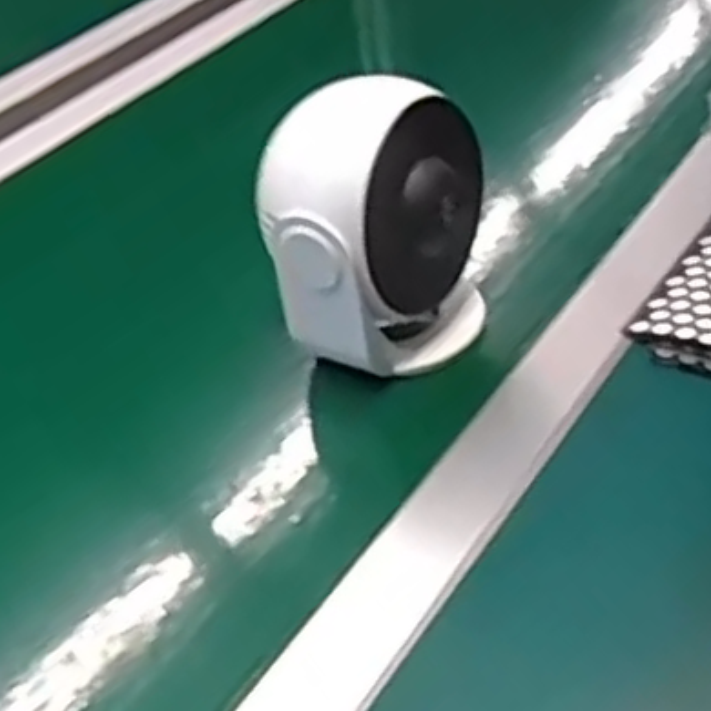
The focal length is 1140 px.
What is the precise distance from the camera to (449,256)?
56.2 centimetres

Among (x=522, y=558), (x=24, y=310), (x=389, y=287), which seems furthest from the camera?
(x=24, y=310)

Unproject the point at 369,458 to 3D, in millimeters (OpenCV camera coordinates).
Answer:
(7, 51, 569)

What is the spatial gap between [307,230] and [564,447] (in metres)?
0.17

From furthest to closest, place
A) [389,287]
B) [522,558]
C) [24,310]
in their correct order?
[24,310] → [522,558] → [389,287]

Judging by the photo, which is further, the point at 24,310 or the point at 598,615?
the point at 24,310

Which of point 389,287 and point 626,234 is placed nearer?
point 389,287

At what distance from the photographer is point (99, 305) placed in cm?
99.1

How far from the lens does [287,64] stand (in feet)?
3.74

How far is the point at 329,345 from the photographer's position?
54.5 centimetres

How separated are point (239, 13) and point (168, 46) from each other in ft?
0.30

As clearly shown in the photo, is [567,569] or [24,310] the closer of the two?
[567,569]

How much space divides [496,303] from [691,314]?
117 mm

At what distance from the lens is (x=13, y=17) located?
1.60m

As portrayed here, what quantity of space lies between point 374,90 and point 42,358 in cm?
54.7

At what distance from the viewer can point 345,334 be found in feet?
1.76

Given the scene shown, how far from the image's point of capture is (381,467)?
57.0 cm

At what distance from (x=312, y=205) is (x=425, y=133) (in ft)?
0.22

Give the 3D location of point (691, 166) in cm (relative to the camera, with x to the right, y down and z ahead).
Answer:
(20.6, -11.6, 68.4)

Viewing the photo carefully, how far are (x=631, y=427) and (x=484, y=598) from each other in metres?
0.12

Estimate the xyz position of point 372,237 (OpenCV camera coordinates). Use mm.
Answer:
(8, -53, 514)

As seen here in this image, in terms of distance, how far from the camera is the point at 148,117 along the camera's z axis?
0.99m

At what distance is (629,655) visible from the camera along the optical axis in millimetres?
564
